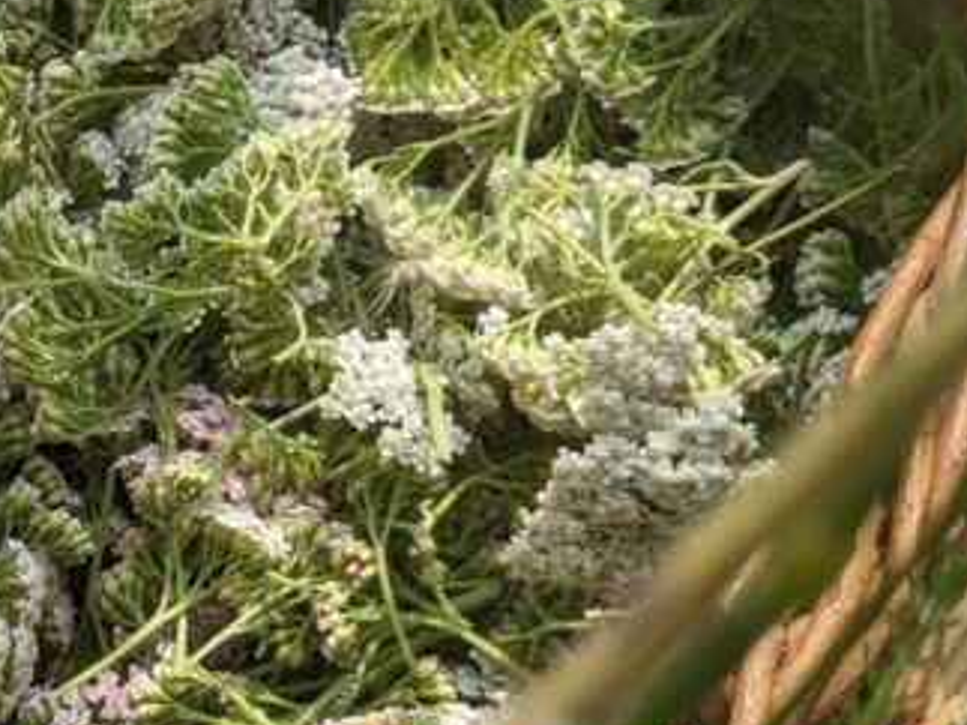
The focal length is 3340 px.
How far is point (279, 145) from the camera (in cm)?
71.4
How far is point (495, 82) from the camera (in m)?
0.736
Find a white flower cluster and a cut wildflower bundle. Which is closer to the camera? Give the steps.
White flower cluster: pixel (633, 459), depth ~ 65.1 cm
Cut wildflower bundle: pixel (312, 322), depth ~ 72.0 cm
Depths: 65.1 < 72.0
Closer: white flower cluster
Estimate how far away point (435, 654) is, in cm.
68.9
